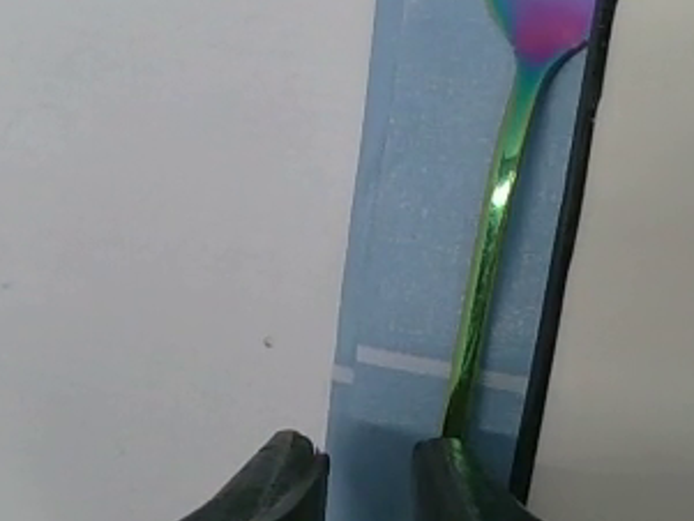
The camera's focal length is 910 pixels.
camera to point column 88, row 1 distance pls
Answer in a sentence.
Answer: It's 19.1 cm away.
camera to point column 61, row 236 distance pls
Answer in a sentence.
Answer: It's 19.6 cm away.
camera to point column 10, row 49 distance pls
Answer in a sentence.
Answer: It's 20.2 cm away.
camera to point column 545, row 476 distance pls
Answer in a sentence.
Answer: It's 13.2 cm away.
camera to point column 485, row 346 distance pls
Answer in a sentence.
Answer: It's 15.0 cm away.
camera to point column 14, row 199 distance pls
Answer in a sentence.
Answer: It's 20.2 cm away.
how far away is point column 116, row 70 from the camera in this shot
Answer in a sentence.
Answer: It's about 18.8 cm away.
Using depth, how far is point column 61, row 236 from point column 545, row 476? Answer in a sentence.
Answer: It's about 11.6 cm.
